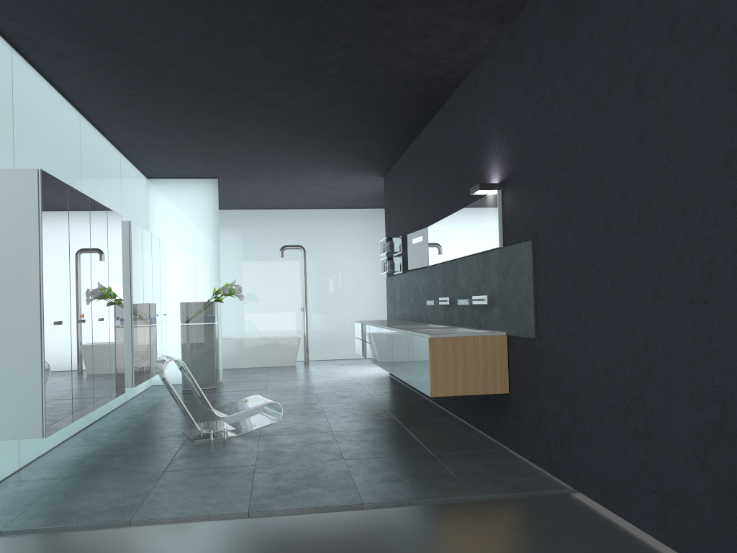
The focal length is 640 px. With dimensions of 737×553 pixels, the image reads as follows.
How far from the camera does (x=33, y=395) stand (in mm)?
5215

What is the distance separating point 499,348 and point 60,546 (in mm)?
3775

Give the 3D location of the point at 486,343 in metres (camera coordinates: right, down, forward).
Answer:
(1.08, 0.49, 5.80)

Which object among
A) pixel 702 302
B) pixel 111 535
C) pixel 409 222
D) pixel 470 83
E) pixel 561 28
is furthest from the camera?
pixel 409 222

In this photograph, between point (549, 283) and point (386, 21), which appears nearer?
point (549, 283)

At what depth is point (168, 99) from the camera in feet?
24.0

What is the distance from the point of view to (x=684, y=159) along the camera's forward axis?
3263mm

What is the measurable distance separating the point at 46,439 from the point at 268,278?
31.4 feet

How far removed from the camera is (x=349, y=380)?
1153cm

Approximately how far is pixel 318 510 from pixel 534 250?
2.62 m

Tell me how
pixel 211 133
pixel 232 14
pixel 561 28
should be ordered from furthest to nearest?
1. pixel 211 133
2. pixel 232 14
3. pixel 561 28

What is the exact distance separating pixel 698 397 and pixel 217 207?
991 centimetres

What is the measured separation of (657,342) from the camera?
3.53 meters

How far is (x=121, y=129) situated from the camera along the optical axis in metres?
8.47

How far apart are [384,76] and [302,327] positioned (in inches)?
382

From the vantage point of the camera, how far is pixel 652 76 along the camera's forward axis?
11.5 ft

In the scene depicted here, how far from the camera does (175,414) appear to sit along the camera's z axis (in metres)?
8.40

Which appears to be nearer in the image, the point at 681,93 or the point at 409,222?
the point at 681,93

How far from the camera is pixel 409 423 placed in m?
7.31

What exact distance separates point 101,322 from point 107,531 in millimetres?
3375

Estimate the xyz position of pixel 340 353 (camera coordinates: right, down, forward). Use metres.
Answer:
(-0.69, 1.56, 15.91)

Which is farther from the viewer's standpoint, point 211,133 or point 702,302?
point 211,133

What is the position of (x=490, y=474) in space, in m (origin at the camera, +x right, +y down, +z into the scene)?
(0.97, 1.46, 5.08)
